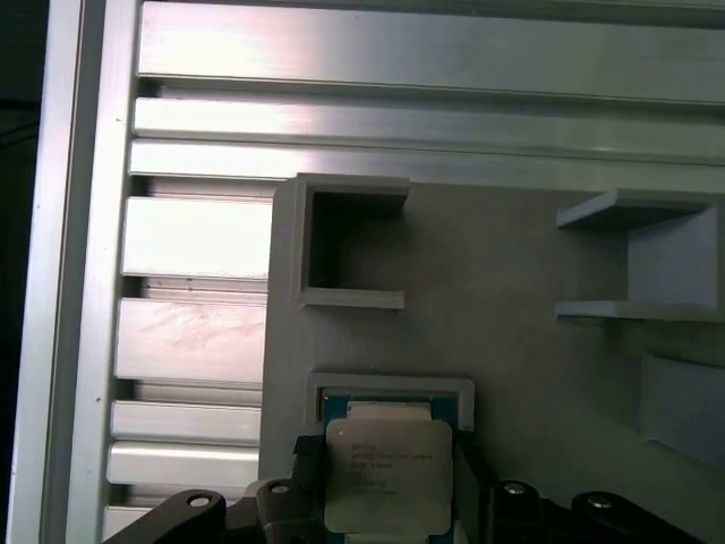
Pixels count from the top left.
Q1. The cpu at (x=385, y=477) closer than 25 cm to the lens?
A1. yes

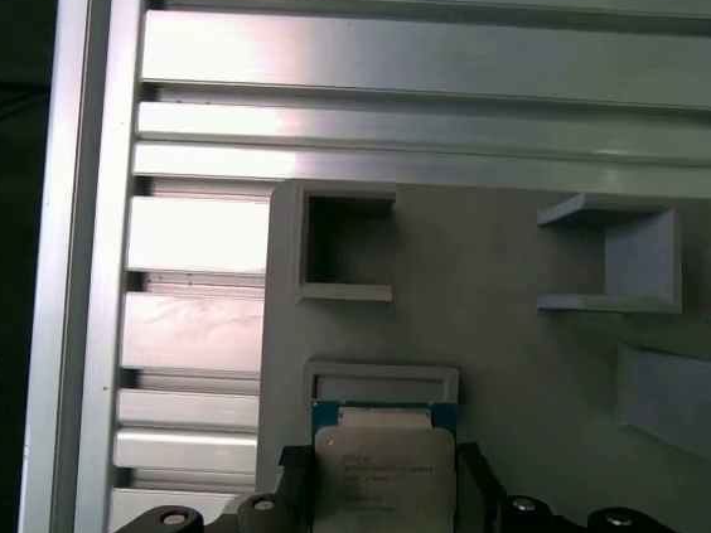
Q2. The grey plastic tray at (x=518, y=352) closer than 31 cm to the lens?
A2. yes

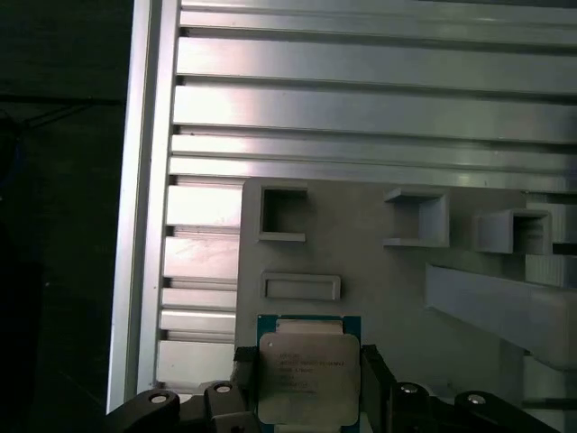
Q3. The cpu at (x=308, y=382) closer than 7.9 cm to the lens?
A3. no

